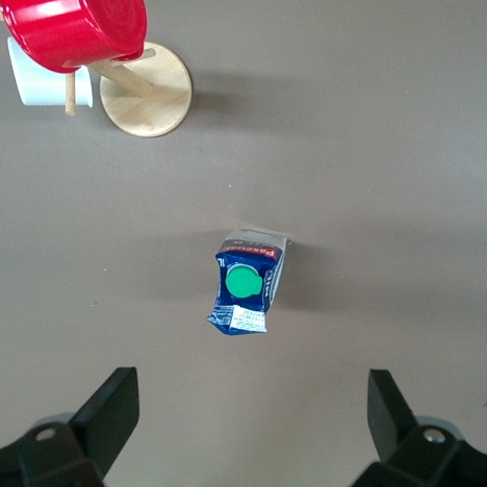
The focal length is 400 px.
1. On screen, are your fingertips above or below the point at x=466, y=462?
above
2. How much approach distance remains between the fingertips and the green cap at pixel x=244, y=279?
roughly 9.3in
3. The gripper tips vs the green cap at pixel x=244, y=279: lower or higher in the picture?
lower
